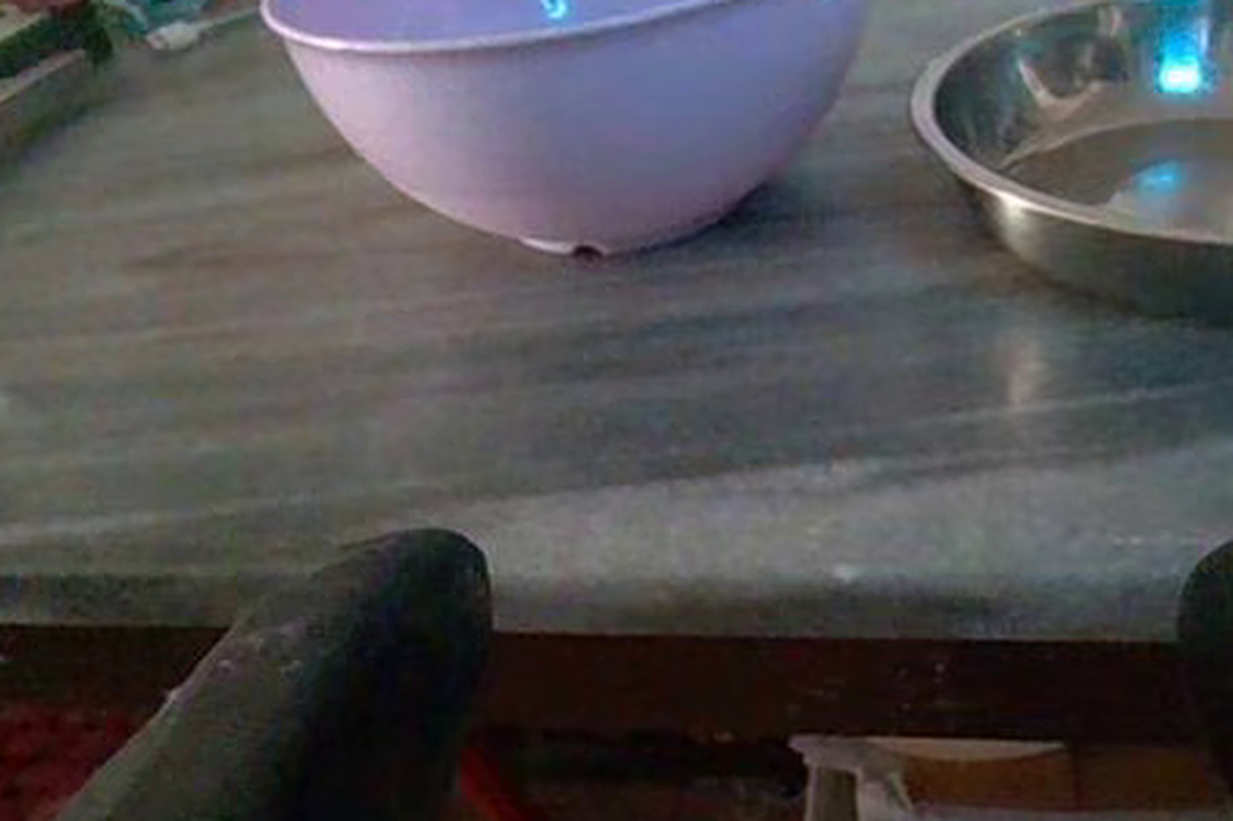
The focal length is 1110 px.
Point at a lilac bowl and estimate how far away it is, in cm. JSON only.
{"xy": [576, 45], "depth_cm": 20.5}
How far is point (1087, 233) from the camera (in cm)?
20.4
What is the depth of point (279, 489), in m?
0.223
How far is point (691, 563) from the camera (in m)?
0.193
